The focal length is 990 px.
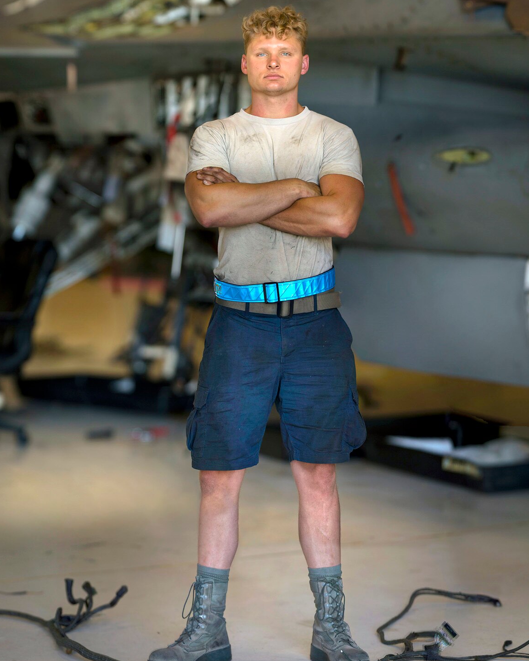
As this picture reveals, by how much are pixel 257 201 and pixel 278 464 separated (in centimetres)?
349

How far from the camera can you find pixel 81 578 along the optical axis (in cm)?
371

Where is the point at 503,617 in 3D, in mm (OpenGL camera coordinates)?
(781, -939, -3216)

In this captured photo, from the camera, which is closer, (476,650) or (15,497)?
(476,650)

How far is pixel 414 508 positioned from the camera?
15.9 ft

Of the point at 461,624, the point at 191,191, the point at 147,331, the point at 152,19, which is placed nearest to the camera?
the point at 191,191

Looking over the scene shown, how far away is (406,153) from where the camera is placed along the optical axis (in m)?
5.04

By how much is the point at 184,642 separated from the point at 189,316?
6468 mm

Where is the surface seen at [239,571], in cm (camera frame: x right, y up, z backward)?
(-10, -92, -378)

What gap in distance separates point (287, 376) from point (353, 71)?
3142 mm

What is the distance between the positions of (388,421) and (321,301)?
12.0ft

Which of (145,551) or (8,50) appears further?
(8,50)

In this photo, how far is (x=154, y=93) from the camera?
21.8 ft

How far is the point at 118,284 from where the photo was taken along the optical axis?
58.8ft

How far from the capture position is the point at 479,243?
5.01 meters

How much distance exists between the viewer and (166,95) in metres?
6.54

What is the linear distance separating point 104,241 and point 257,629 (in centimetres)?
656

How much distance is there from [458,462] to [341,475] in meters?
0.70

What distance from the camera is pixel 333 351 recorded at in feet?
9.18

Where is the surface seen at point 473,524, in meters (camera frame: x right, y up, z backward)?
(0.95, -0.89, -4.50)

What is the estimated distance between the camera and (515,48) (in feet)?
14.9

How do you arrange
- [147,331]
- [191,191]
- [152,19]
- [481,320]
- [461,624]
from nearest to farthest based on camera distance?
[191,191]
[461,624]
[481,320]
[152,19]
[147,331]

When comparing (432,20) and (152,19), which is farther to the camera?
(152,19)
